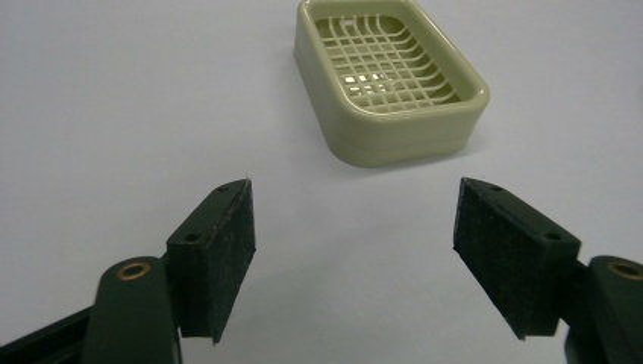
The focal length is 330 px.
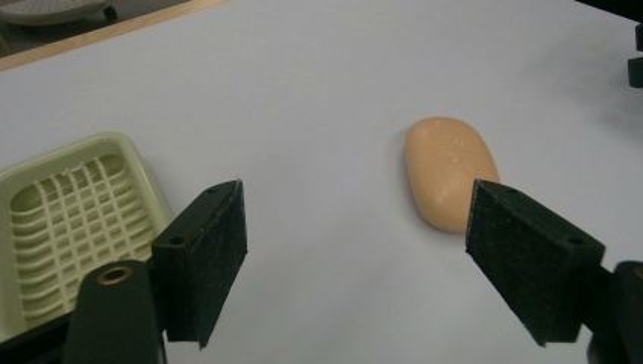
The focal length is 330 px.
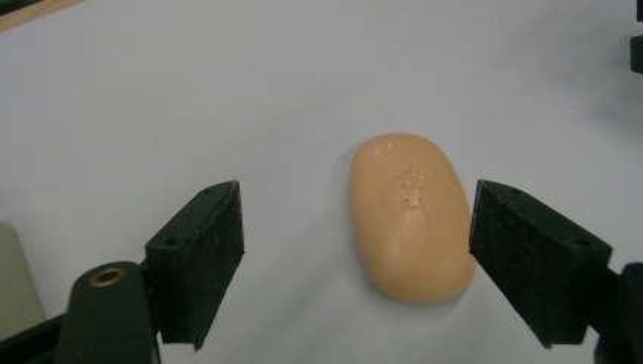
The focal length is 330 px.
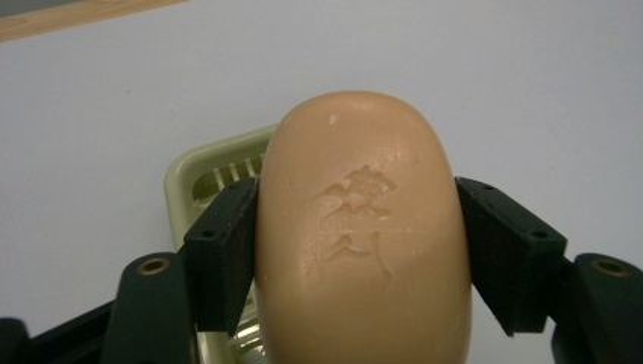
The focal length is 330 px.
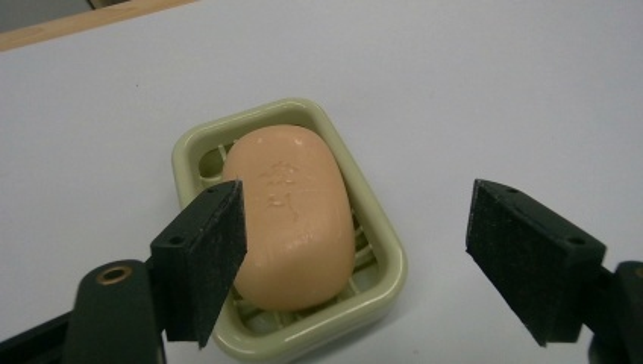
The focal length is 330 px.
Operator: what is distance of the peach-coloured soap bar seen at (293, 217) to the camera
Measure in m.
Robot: 0.131 metres
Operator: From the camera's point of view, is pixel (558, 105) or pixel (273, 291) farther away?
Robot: Pixel (558, 105)
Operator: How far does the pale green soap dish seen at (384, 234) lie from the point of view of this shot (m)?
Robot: 0.143 metres
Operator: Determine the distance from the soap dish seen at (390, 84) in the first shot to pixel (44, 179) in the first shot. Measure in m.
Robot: 0.186 metres
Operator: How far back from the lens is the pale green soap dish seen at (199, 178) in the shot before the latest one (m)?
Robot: 0.173 metres
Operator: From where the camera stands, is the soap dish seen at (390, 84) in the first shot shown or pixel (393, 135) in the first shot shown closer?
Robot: Pixel (393, 135) in the first shot shown
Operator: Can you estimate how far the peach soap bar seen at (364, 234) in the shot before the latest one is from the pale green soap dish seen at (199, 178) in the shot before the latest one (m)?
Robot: 0.125 metres
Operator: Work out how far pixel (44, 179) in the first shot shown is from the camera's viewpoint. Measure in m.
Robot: 0.157 metres
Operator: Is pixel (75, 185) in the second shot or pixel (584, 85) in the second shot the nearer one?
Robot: Pixel (75, 185) in the second shot
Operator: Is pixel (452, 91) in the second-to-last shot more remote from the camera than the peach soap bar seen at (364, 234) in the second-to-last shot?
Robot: Yes
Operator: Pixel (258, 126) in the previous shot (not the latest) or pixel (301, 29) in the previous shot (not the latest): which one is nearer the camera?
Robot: Pixel (258, 126) in the previous shot (not the latest)
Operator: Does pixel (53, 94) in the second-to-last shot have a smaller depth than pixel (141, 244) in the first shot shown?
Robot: No
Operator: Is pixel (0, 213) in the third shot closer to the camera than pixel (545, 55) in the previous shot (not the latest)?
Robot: Yes
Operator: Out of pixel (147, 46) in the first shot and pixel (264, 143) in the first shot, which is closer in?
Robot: Pixel (264, 143) in the first shot
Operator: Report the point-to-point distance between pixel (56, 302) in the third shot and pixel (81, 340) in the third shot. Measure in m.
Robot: 0.144 metres
